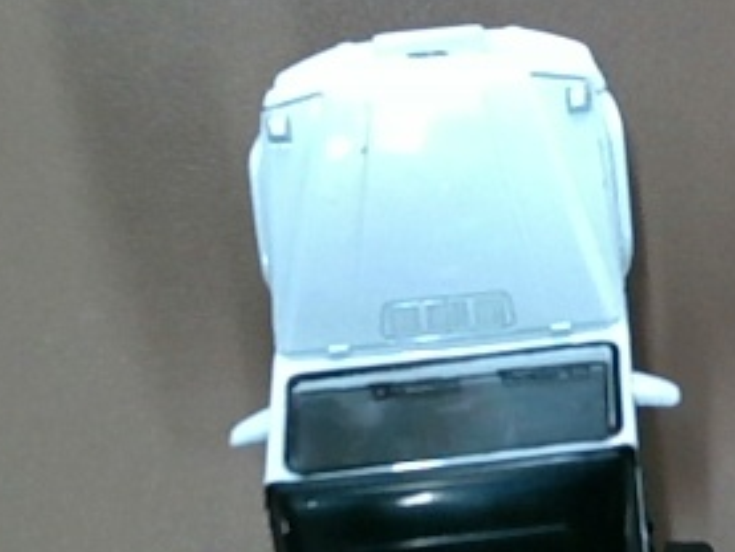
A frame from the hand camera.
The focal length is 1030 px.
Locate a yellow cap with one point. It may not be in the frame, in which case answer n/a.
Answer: n/a
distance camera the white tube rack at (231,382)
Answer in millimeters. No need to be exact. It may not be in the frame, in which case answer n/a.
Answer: n/a
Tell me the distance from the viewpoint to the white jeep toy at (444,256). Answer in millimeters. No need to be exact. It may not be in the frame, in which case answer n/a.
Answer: 133
